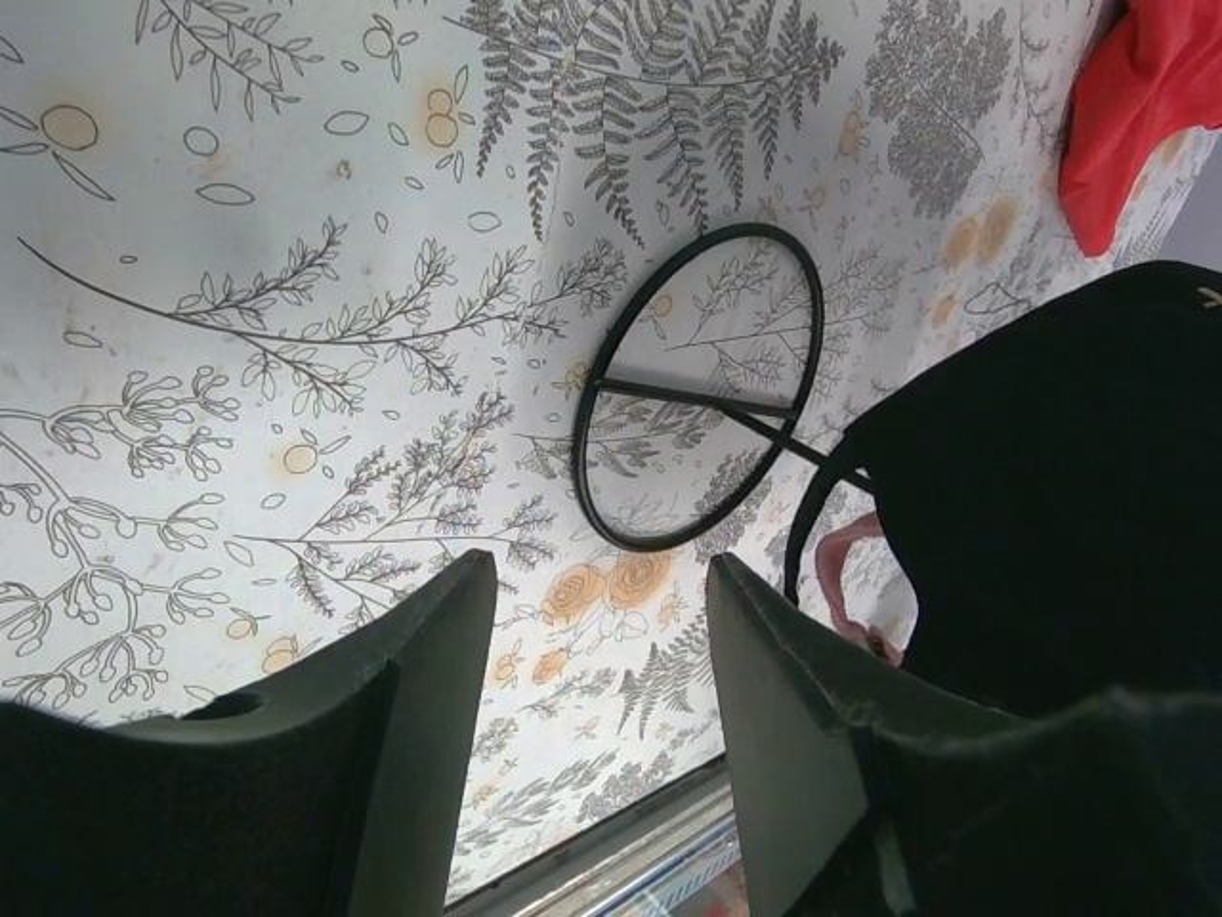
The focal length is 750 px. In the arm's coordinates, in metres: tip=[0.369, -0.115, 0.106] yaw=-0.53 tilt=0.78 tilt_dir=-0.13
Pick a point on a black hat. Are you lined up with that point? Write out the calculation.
Black hat: pixel (1072, 495)
Where the gripper would land if it went straight down: (376, 395)
Error right in the picture: about 0.131 m
Error up in the picture: about -0.020 m
Picture right, in the arm's axes = (cos(yaw), sin(yaw)) = (cos(-0.53), sin(-0.53)) = (0.863, -0.506)
Picture up, in the arm's axes = (-sin(yaw), cos(yaw)) = (0.506, 0.863)
Move = error right * picture right + error up * picture up = 0.131 * (0.863, -0.506) + (-0.020) * (0.506, 0.863) = (0.103, -0.084) m
New position = tip + move = (0.369, -0.115) + (0.103, -0.084) = (0.472, -0.199) m
Length of the move = sqrt(0.103^2 + (-0.084)^2) = 0.133 m
Lined up (within 0.02 m)? 0.133 >= 0.02, so no
